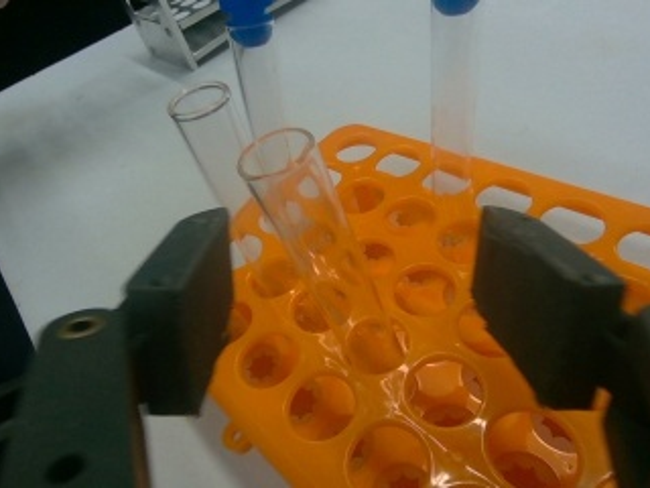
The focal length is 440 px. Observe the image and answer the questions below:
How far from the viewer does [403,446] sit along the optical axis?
10.7 cm

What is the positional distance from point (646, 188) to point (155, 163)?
29.7 cm

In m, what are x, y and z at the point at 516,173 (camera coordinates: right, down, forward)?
(0.068, -0.025, 0.156)

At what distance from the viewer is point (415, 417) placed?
4.30 inches

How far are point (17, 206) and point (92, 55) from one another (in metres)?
0.29

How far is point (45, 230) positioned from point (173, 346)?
0.924 ft

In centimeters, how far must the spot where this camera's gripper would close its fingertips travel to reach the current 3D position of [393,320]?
2.3

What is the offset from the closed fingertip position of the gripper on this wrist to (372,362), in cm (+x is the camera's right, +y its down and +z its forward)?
(0.5, 2.3, 0.6)

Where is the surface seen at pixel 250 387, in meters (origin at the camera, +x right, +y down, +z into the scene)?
(-0.021, 0.041, 0.124)

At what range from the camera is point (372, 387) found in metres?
0.12

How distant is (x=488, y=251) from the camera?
9.4 cm

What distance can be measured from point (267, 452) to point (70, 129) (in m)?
0.40

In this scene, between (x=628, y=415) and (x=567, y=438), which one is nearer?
(x=628, y=415)

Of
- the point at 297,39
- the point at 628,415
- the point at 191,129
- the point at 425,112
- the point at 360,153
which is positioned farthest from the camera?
the point at 297,39

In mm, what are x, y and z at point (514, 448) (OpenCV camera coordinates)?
(46, 49, 106)

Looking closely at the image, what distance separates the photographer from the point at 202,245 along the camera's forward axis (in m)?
0.09

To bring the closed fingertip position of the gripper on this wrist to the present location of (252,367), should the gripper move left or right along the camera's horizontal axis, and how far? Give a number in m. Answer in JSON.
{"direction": "left", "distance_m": 0.030}

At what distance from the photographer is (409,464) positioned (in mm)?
106

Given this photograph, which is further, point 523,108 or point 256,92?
point 523,108

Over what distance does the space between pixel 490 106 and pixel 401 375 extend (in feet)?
0.67

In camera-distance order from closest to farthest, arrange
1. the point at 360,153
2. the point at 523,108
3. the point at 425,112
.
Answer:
the point at 360,153, the point at 523,108, the point at 425,112

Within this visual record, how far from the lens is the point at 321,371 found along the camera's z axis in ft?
0.40

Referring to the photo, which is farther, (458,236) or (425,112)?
(425,112)

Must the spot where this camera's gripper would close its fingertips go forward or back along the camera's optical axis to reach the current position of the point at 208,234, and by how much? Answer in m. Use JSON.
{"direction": "back", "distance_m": 0.023}

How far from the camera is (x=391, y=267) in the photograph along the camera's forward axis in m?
0.14

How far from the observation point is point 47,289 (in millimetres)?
255

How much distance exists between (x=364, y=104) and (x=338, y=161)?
0.440ft
